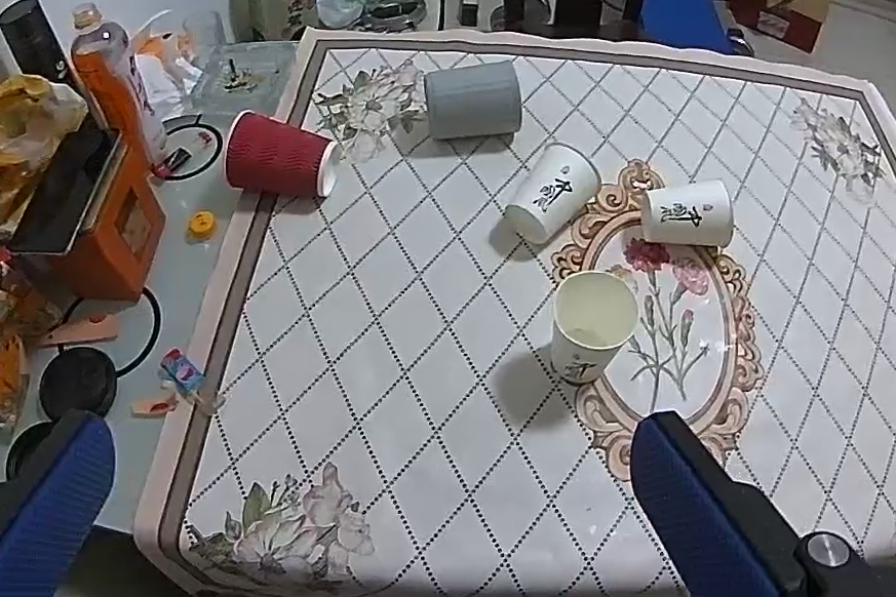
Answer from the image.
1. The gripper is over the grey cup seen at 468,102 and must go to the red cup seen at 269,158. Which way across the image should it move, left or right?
Left
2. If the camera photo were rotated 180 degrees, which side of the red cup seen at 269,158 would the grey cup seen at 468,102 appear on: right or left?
Left
